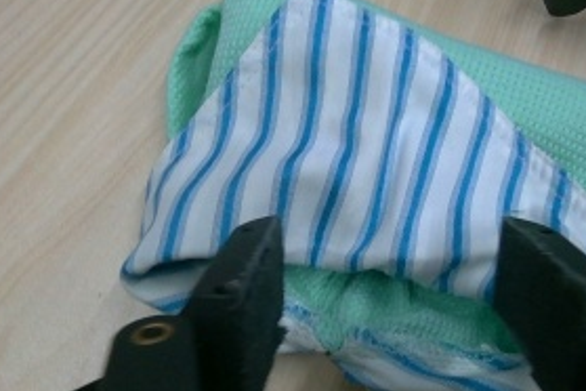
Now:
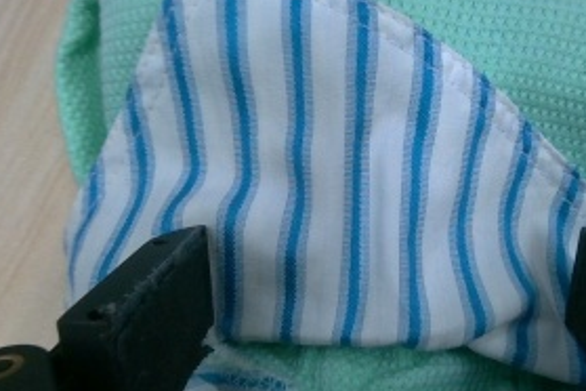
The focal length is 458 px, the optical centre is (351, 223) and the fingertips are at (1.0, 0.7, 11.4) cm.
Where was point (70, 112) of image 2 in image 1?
[175, 92]
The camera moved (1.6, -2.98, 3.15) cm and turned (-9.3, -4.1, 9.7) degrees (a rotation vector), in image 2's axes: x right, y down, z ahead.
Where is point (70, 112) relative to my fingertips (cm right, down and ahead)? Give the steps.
Same point in image 1: (175, 92)
Lens distortion: small
Corrected for the turn = (175, 92) rotated by (9.3, 4.1, -9.7) degrees = (177, 43)
Shift in x = 177 − 70 = 107 px
Pixels from centre = 177 − 351 = -174 px
Depth = (focal length × move right − pixels from centre × move ahead) ÷ shift = (458 × 1.6 − (-174) × 3.15) ÷ 107 = (732.8 − (-548.1)) ÷ 107 = 1280.9 ÷ 107 = 12.0 cm
Right of the camera = (x − centre x) × depth ÷ focal length = (70 − 351) × 12.0 ÷ 458 = -7.4 cm
Down from the camera = (y − centre y) × depth ÷ focal length = (112 − 223) × 12.0 ÷ 458 = -2.9 cm
From the fingertips = (right, down, depth) − fingertips = (-7.4, -2.9, 12.0) − (1.0, 0.7, 11.4) = (-8.4, -3.6, 0.6) cm
Between the fingers? no
